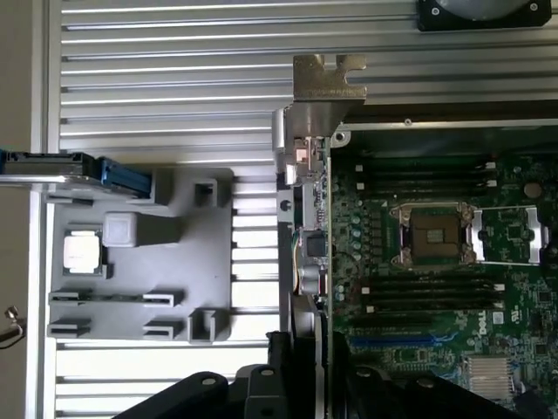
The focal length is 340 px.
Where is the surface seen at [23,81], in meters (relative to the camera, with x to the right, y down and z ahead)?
(-0.339, -0.176, 0.452)

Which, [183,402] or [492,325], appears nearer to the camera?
[183,402]

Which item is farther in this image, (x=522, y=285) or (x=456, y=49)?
(x=456, y=49)

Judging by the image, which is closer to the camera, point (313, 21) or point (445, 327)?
point (445, 327)

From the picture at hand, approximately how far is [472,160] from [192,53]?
14.40 inches

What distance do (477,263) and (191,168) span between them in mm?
354

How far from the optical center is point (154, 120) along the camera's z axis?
43.2 centimetres

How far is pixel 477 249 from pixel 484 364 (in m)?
0.130

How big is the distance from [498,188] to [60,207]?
525 mm

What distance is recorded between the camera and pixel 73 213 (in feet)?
1.374

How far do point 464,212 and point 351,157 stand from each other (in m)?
0.143

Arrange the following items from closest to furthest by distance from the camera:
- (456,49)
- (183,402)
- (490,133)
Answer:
(183,402)
(490,133)
(456,49)

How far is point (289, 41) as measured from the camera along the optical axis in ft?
1.418

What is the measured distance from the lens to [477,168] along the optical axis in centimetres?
39.2

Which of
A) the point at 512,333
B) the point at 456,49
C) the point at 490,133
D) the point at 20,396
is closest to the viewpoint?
the point at 490,133

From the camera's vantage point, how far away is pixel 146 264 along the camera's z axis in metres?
0.415

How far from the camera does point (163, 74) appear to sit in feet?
1.424

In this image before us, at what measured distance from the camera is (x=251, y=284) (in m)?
0.417

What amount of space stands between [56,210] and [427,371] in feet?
1.579

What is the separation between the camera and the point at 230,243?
1.366 ft

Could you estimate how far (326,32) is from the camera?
43.3 centimetres

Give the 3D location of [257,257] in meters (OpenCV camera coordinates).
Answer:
(-0.025, 0.054, 0.419)

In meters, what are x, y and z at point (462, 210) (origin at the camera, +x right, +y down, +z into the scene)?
(0.212, -0.003, 0.392)
